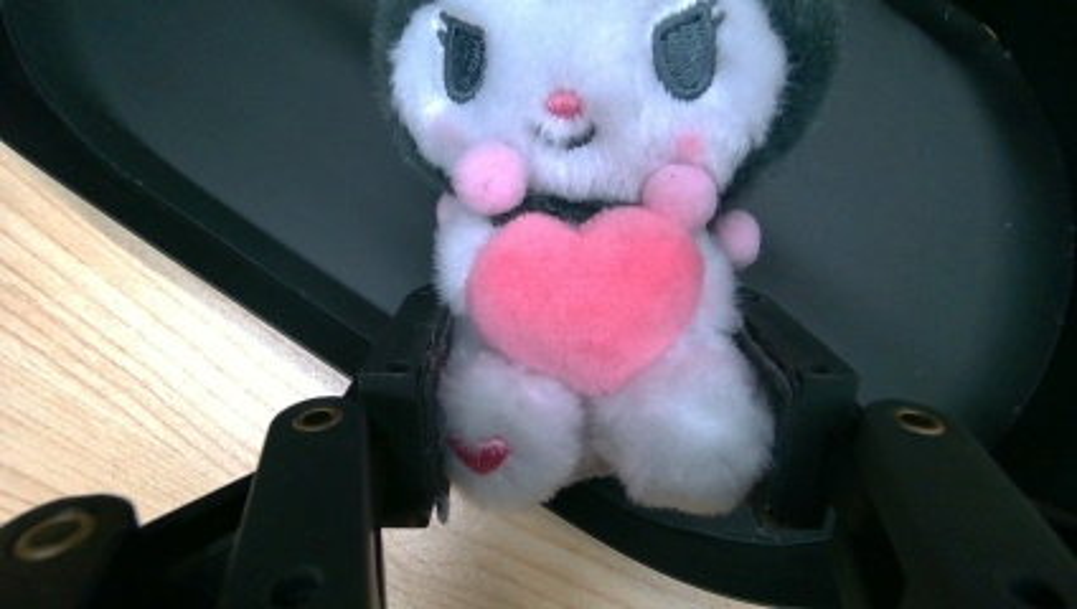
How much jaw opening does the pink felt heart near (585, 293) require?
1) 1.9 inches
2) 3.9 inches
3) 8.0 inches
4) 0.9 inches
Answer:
4
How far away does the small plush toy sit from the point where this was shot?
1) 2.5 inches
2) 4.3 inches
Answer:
1
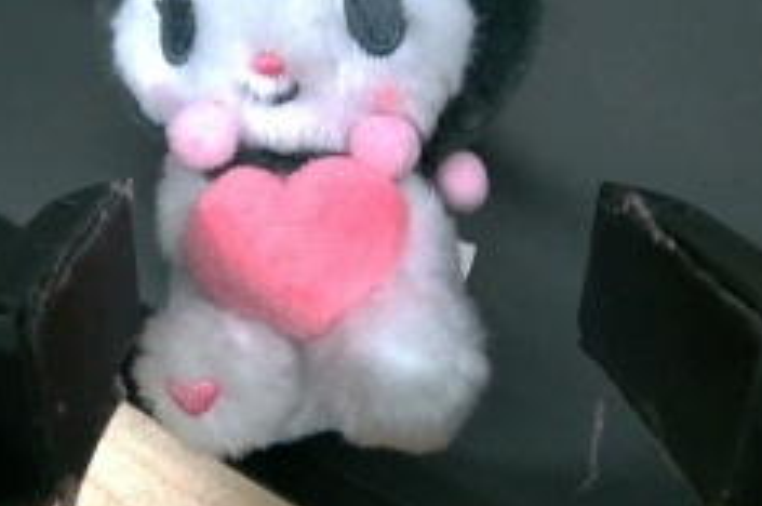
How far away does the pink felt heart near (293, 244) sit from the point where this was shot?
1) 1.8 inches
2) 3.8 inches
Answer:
2
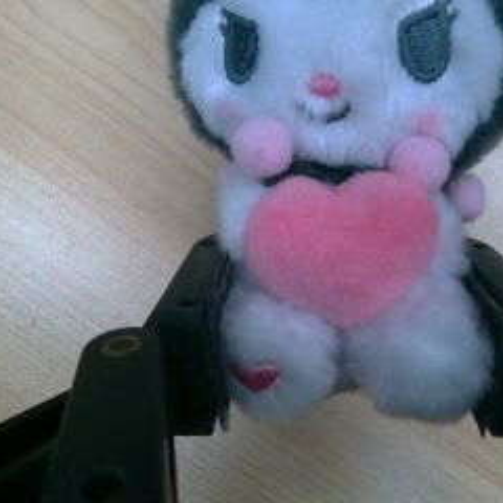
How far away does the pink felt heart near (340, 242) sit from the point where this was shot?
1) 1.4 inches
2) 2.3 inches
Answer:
2
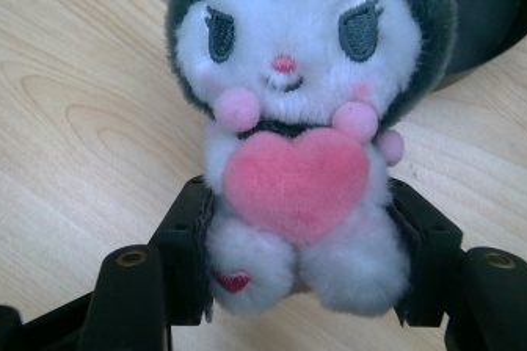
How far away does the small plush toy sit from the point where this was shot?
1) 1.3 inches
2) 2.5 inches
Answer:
2
